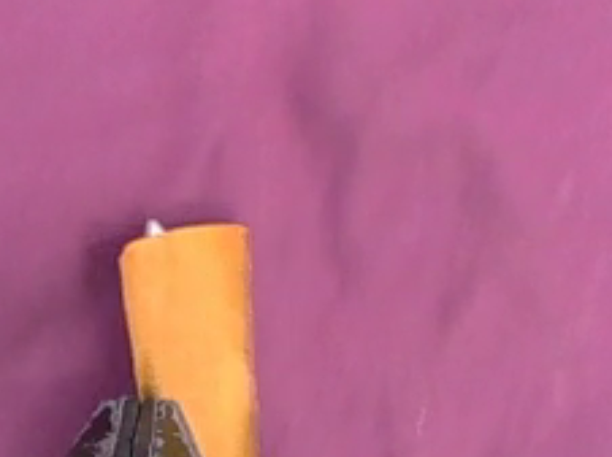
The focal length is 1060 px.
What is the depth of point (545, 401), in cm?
17.1
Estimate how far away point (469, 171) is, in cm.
15.9
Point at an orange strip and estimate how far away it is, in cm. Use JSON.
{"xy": [190, 350], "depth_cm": 14.7}
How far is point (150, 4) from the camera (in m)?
0.145
